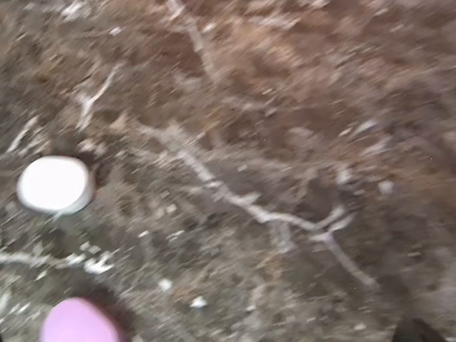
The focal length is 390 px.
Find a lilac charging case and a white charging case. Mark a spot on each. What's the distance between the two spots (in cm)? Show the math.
Lilac charging case: pixel (82, 341), depth ~ 27.5 cm
White charging case: pixel (54, 184), depth ~ 32.5 cm
Gap across the image ~ 10.1 cm
Depth gap = 32.5 - 27.5 = 5.0 cm
Total distance = sqrt(gap across the image**2 + depth gap**2) = sqrt(10.1**2 + 5.0**2) = 11.3 cm
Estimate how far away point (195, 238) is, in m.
0.31
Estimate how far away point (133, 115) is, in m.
0.37
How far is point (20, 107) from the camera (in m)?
0.40
